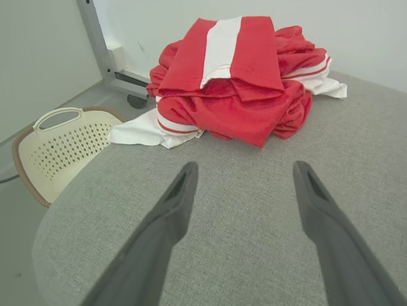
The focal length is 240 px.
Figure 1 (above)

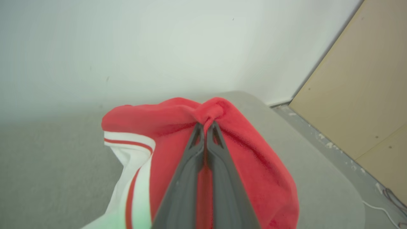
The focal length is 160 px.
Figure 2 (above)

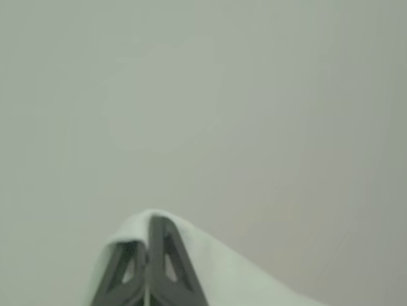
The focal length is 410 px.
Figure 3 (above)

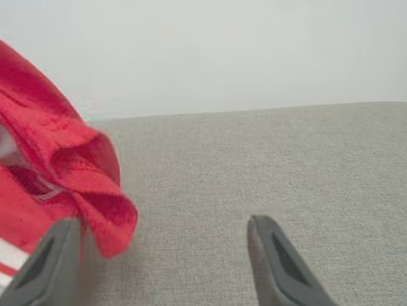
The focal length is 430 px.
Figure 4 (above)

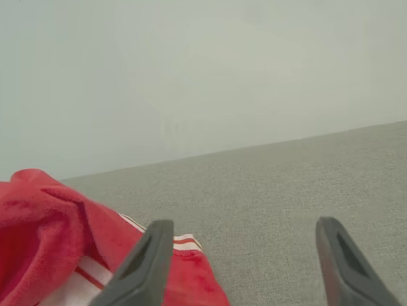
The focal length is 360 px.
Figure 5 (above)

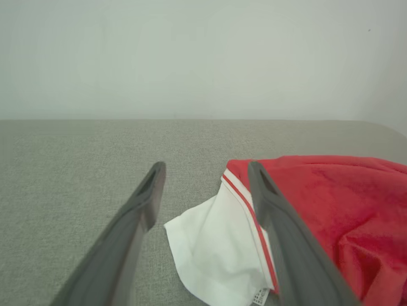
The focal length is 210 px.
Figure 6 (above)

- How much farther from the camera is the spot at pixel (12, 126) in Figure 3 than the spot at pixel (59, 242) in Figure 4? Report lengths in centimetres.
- 21.9 centimeters.
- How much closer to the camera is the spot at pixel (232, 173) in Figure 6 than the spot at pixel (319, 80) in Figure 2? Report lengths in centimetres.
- 79.3 centimeters.
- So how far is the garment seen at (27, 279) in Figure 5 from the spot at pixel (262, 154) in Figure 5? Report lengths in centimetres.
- 33.1 centimeters.
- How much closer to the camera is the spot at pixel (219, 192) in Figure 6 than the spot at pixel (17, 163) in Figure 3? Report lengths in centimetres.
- 7.2 centimeters.
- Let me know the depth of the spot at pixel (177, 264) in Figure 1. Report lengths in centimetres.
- 21.1 centimeters.
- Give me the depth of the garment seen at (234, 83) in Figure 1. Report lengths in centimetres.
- 27.1 centimeters.
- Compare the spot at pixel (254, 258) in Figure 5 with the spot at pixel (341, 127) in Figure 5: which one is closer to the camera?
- The spot at pixel (254, 258) in Figure 5.
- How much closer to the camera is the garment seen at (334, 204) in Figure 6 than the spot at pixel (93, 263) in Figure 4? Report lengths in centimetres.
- 11.2 centimeters.
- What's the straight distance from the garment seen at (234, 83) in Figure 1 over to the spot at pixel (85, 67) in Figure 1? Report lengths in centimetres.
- 83.5 centimeters.
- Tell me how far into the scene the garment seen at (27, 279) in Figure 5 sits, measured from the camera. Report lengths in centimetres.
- 20.6 centimeters.
